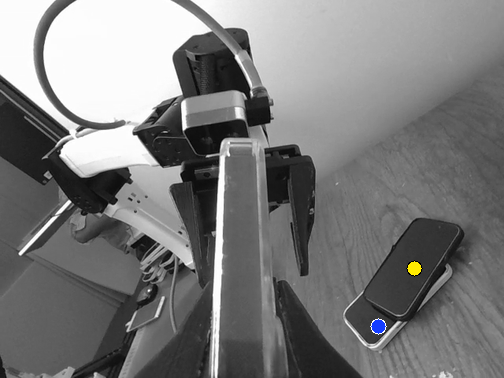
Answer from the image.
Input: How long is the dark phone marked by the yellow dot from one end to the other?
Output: 153 mm
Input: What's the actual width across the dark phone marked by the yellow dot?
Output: 73 mm
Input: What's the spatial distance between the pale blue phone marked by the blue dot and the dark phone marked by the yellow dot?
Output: 92 mm
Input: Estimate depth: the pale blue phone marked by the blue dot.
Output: 402 mm
